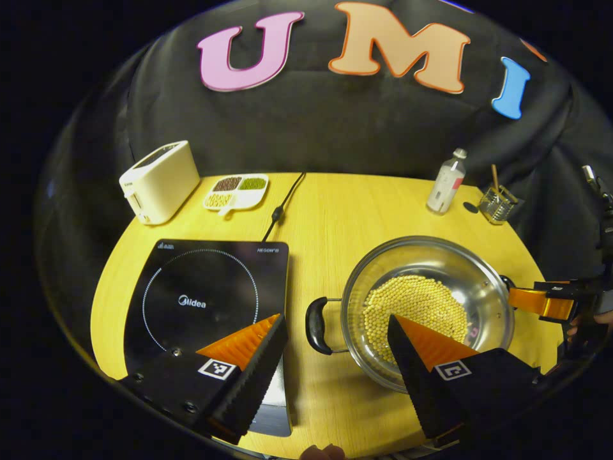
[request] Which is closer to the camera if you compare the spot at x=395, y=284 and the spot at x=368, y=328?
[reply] The spot at x=368, y=328.
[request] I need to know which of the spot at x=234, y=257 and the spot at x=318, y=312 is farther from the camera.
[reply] The spot at x=234, y=257.
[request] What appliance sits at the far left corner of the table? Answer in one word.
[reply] Toaster
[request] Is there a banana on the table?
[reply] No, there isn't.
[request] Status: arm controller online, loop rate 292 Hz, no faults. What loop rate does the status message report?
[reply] The reported loop rate is 292 Hz.
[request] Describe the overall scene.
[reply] A light wooden table stands in front of a dark cloth backdrop decorated with large colourful letters. On it are a black cooktop, a metal pan holding small yellow pieces, a white toaster, a divided tray, a bottle and a wire holder. Gripper fingers with black and orange parts reach in from the bottom and the right side.
